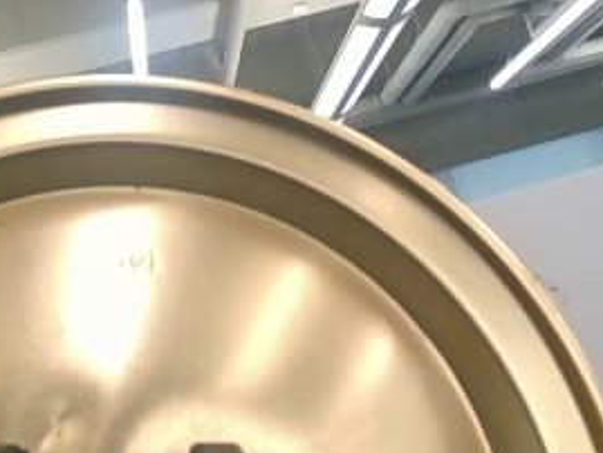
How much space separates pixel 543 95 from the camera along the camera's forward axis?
221.66 inches

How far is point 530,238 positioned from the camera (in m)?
0.537

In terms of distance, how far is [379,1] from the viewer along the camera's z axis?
310.9 centimetres

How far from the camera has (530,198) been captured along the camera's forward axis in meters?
0.541

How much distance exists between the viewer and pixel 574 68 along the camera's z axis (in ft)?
18.420
